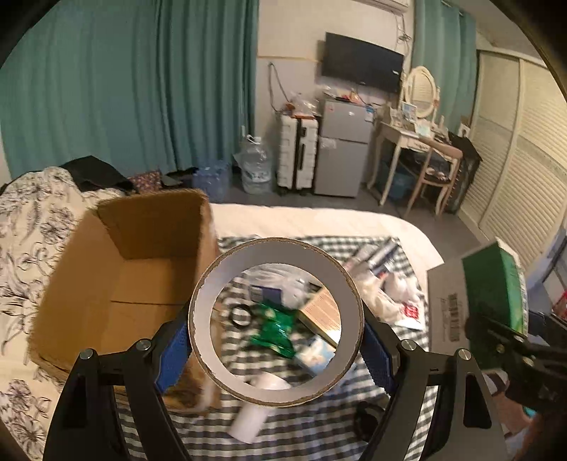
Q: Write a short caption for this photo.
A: Gripper holding a tape roll over a cluttered table
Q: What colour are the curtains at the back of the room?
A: Teal
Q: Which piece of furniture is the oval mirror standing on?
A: Table
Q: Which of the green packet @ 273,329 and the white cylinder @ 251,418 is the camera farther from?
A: the green packet
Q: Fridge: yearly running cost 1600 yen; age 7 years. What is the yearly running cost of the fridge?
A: The fridge costs 1600 yen a year to run.
